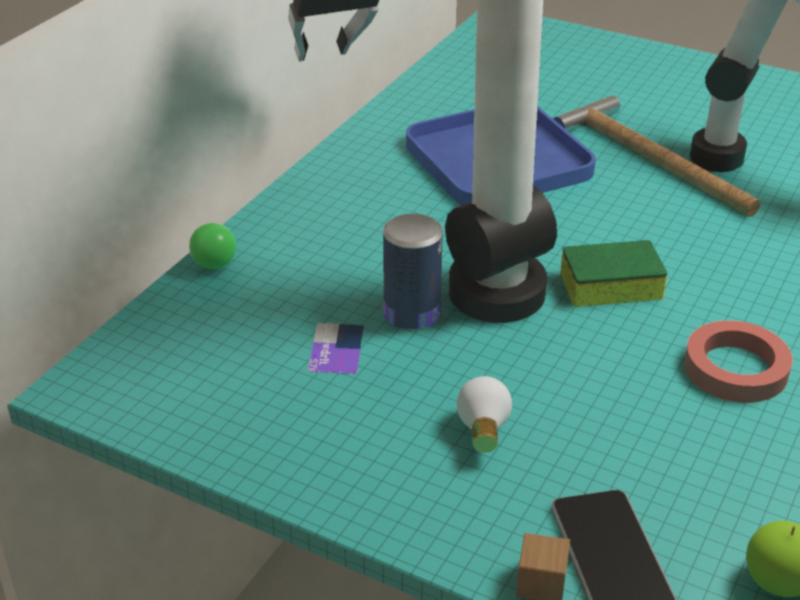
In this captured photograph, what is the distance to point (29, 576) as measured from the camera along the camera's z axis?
1539mm

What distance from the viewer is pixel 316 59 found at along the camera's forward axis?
179.8cm

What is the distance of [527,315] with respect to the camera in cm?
142.2

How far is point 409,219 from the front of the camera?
137.2cm

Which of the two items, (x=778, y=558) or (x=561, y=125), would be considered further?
(x=561, y=125)

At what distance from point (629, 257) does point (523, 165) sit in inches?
8.34

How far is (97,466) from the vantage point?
5.256ft

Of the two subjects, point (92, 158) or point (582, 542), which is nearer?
point (582, 542)

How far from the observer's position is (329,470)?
1230 mm

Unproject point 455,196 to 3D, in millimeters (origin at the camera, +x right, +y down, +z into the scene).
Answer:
(73, -136, 1626)

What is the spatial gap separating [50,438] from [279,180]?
0.522 metres

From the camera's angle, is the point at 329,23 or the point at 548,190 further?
the point at 329,23

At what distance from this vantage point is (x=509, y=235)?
1.362m

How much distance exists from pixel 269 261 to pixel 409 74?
0.536 metres

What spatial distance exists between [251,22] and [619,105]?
1.823 feet

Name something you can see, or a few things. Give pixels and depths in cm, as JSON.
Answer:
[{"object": "ball", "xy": [212, 246], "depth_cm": 146.6}, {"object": "card", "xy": [336, 348], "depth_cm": 138.2}]

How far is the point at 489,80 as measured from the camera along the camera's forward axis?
1.270m

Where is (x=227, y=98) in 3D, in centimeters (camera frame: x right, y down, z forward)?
(-22.7, -26.5, 162.1)
